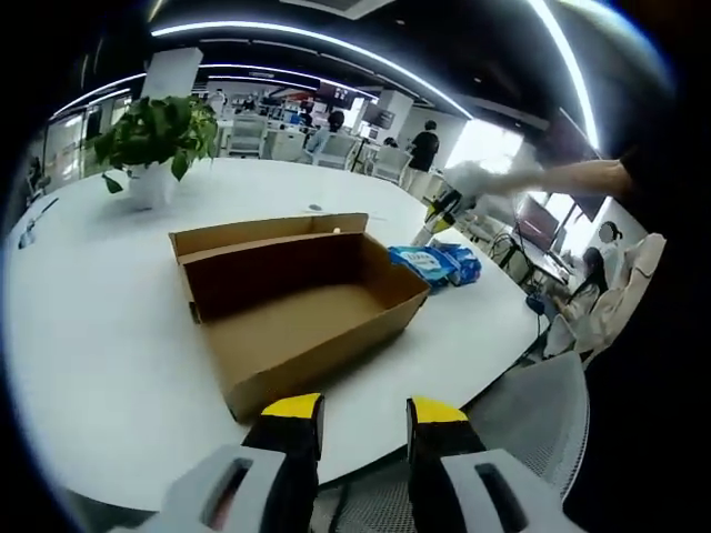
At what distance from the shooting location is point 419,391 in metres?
0.29

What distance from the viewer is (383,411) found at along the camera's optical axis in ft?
0.83

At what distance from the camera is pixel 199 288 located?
23.3 centimetres

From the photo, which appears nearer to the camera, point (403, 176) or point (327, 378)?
point (327, 378)

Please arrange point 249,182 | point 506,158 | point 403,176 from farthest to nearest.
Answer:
1. point 506,158
2. point 403,176
3. point 249,182

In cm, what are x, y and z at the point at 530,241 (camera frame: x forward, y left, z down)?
(102.6, -89.6, -26.1)

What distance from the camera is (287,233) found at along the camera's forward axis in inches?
17.54

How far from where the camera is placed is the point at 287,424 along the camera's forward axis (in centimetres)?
7.5

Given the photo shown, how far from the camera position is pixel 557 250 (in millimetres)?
1388

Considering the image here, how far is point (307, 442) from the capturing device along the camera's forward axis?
0.214ft

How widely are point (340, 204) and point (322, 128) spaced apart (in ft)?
7.68

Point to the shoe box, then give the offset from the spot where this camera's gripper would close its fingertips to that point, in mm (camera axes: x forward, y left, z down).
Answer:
(293,305), offset (206, 102, -26)

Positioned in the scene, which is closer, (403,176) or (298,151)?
(298,151)

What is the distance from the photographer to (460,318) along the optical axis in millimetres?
464

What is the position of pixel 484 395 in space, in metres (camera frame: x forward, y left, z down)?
(0.347, -0.212, 0.190)

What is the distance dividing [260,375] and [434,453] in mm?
144

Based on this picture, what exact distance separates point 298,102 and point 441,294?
6555 millimetres

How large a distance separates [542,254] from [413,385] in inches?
50.43

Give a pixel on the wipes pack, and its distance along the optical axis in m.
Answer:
[436, 264], 0.516 m
